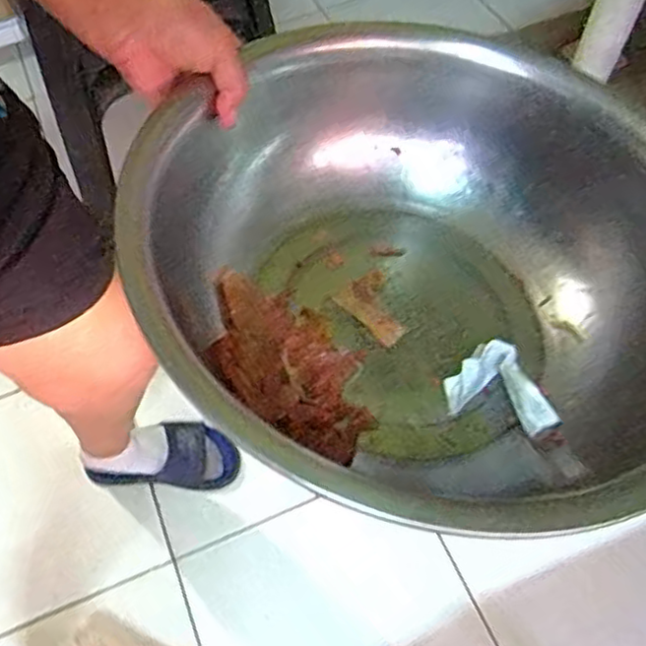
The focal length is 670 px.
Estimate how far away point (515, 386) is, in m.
0.425
